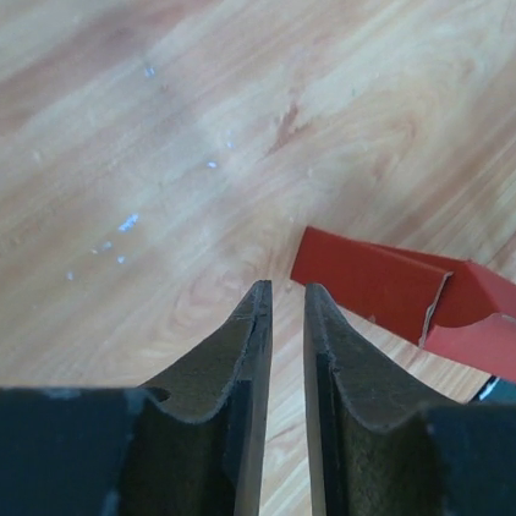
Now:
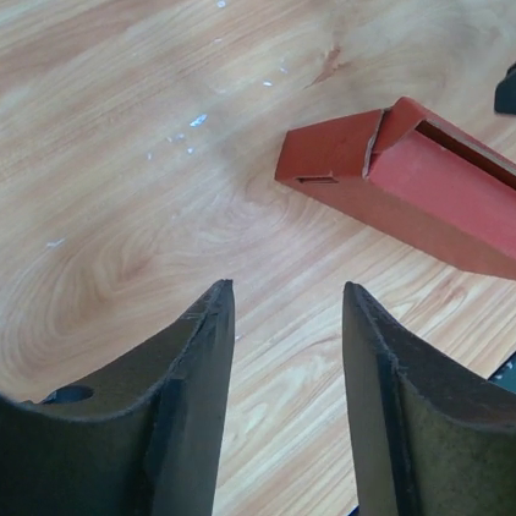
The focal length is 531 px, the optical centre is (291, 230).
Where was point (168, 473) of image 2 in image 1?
on the gripper
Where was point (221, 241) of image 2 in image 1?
[165, 355]
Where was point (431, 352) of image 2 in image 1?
on the gripper
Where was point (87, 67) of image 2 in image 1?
out of view
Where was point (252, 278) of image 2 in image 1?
hidden
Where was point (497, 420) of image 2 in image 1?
on the gripper
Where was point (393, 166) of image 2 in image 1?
moved
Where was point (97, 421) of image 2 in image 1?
on the gripper
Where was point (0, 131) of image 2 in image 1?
out of view
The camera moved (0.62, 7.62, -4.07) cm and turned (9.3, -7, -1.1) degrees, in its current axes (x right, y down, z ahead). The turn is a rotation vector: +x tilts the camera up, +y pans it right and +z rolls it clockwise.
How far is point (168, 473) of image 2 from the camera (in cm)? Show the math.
Match in image 1: it moves with the camera, so can't triangulate
Depth by eye: about 6.7 cm
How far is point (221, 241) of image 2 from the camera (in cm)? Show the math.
Match in image 1: (165, 355)
Lens distortion: small
With the camera's turn undone = (165, 355) rotated by (-9.3, 7, 1.1) degrees = (224, 445)
Parallax in y = 445 - 241 = 204 px
Pixels from centre = 445 - 230 = 215 px
Depth = (focal length * move down - pixels from centre * move ahead) / parallax = (531 * 7.62 - 215 * (-4.07)) / 204 = (4046.22 - (-875.05)) / 204 = 4921.27 / 204 = 24.1 cm
